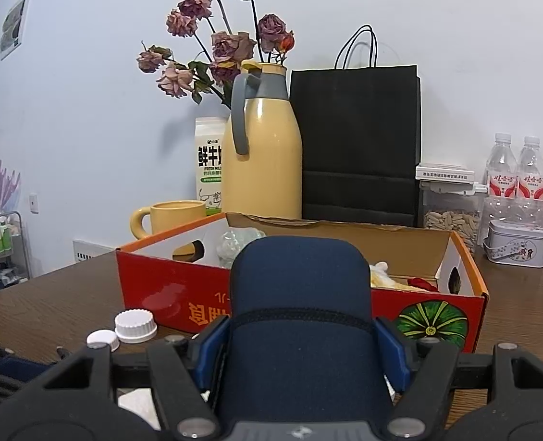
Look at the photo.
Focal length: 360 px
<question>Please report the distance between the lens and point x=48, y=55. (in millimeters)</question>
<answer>I'd say 1237 millimeters.</answer>
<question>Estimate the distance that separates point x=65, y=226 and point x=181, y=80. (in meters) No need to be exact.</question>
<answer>It comes to 0.99 meters.</answer>
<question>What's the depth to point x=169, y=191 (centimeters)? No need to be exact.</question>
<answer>Point x=169, y=191 sits about 99 centimeters away.</answer>
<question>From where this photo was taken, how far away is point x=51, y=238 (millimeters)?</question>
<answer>Point x=51, y=238 sits about 1388 millimeters away.</answer>
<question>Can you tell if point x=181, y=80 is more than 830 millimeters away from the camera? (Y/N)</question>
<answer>N</answer>
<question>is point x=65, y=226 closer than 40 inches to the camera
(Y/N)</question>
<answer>N</answer>
